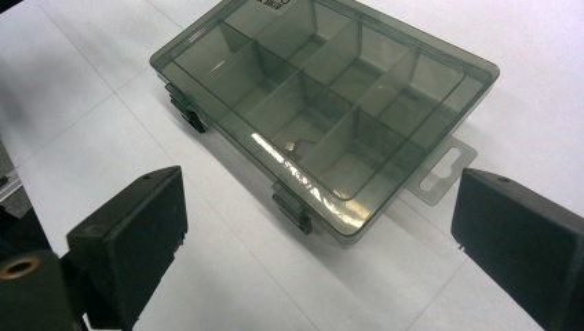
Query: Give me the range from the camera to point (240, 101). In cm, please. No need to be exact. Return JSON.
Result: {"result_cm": 25}
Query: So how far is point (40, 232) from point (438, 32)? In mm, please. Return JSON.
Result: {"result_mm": 400}
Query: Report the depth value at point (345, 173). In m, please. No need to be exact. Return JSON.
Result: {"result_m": 0.20}
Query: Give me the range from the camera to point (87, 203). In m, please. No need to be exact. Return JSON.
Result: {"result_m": 0.23}
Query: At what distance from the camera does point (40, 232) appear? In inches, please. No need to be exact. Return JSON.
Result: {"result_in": 11}
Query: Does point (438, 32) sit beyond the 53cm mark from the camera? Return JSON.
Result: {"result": false}
